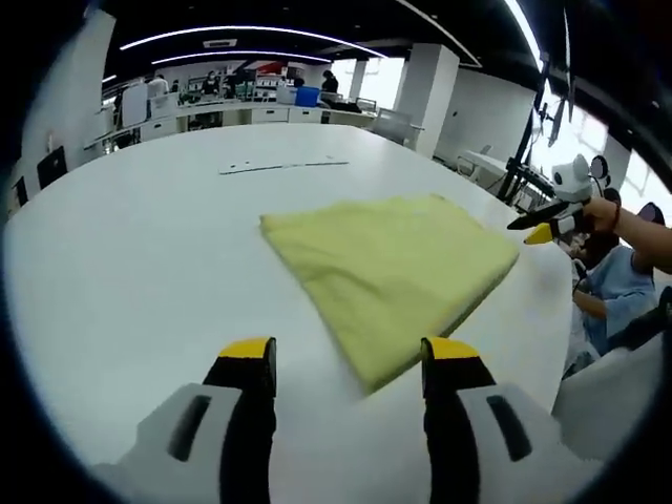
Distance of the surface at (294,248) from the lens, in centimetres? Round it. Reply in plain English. Measured from the camera, the surface at (294,248) is 22 centimetres away.
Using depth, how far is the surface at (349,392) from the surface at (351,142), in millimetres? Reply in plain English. From the surface at (349,392) to the surface at (351,142) it is 735 millimetres.
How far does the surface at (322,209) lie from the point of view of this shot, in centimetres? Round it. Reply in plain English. From the lens, the surface at (322,209) is about 29 centimetres away.
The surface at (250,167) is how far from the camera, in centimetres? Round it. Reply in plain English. The estimated depth of the surface at (250,167) from the camera is 38 centimetres.
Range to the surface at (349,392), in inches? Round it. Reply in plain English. In this image, the depth of the surface at (349,392) is roughly 5 inches.
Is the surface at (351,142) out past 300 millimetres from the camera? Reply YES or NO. YES
